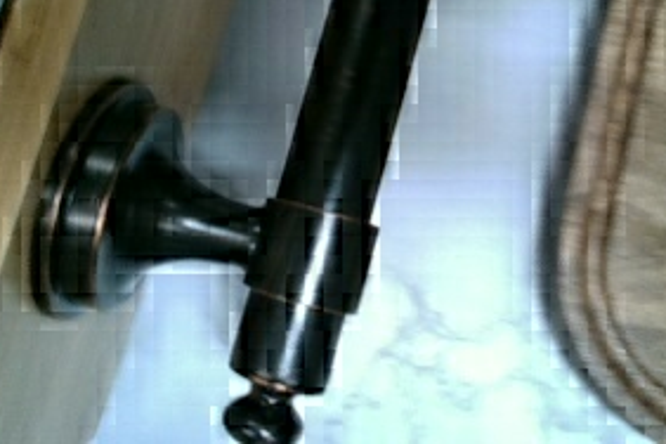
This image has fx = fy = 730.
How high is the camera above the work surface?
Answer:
23.9 cm.
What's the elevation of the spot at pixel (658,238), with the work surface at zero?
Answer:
1.6 cm.
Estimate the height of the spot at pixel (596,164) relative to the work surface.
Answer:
1.6 cm.
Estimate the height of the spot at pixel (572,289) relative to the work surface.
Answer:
1.5 cm.
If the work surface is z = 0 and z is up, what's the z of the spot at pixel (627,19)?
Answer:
1.7 cm.
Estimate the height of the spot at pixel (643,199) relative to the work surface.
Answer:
1.6 cm.
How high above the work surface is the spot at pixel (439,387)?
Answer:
0.0 cm.
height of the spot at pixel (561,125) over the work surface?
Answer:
0.0 cm.
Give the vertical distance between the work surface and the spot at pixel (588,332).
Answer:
1.6 cm.
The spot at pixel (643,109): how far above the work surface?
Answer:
1.6 cm.
